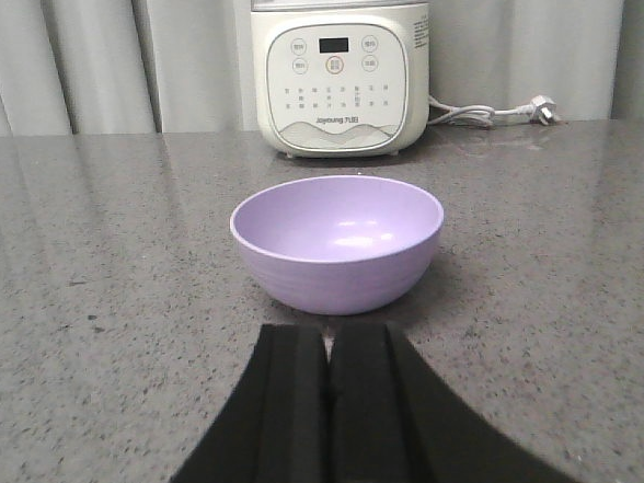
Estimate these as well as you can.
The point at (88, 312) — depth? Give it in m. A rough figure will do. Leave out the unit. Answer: 0.37
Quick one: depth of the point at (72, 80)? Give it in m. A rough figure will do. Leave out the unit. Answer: 0.82
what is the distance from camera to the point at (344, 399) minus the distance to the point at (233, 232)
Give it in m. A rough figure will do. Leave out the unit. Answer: -0.24
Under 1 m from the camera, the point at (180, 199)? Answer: Yes
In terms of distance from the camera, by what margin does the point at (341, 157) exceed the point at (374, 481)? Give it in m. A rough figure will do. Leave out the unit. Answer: 0.55
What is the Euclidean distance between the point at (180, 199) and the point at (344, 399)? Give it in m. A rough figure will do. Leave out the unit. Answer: 0.49
